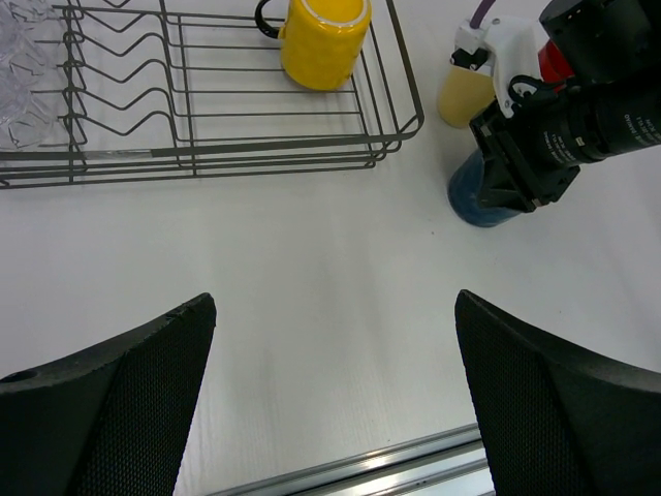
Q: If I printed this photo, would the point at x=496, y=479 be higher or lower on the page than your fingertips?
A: Lower.
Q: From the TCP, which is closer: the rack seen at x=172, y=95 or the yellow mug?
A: The yellow mug.
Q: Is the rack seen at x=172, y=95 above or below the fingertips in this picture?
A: Above.
